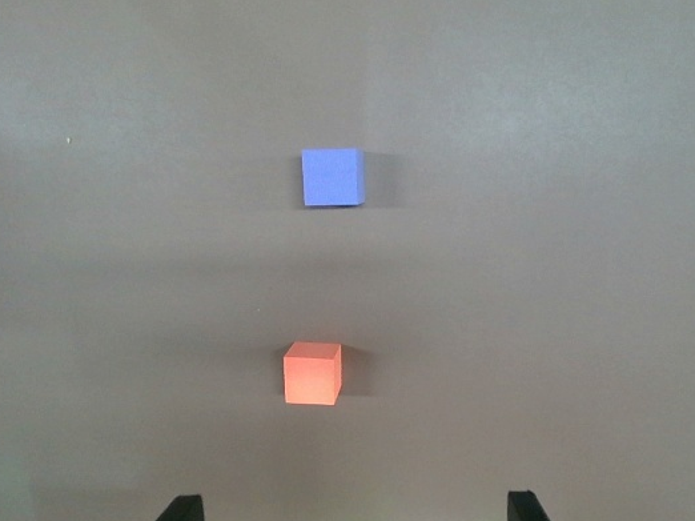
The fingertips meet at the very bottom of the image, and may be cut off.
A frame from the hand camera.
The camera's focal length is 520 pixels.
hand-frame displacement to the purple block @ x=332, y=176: 4.9 centimetres left, 16.2 centimetres up and 41.7 centimetres forward
